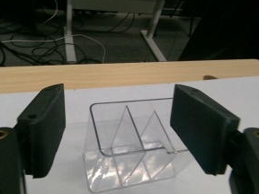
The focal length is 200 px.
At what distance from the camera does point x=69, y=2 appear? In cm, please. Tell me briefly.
The camera sees point x=69, y=2 at a depth of 136 centimetres.
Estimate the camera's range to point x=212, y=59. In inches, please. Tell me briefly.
Looking through the camera, point x=212, y=59 is about 54 inches away.
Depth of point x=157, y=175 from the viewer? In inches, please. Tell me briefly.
Relative to the camera, point x=157, y=175 sits at a depth of 10 inches.
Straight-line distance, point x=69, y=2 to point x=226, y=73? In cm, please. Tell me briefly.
Measured point to point, point x=69, y=2 and point x=226, y=73 are 123 centimetres apart.
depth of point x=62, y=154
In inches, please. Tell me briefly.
From the lens, point x=62, y=154 is about 10 inches away.
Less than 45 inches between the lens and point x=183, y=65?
Yes
